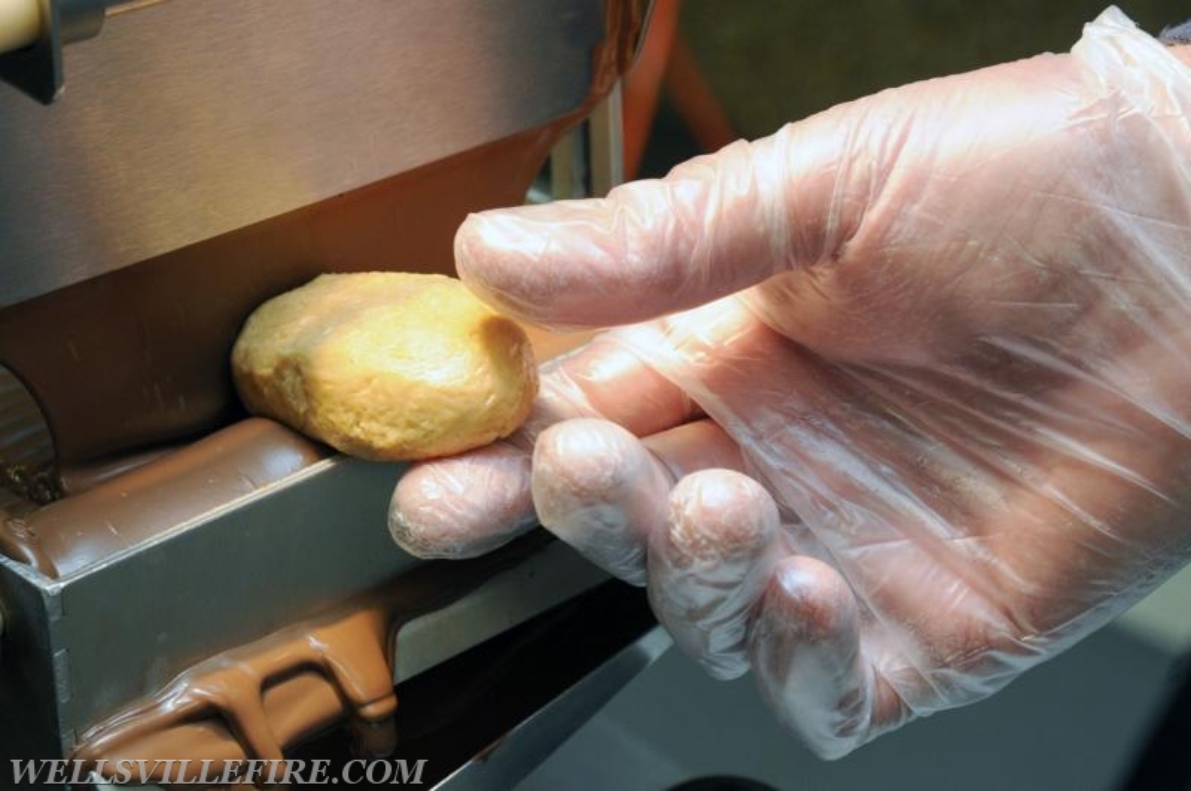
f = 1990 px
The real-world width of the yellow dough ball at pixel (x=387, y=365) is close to 1.4 inches.
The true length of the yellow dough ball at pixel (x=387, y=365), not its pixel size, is 2.4 inches.
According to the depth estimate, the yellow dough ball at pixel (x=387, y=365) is 15.1 inches from the camera.
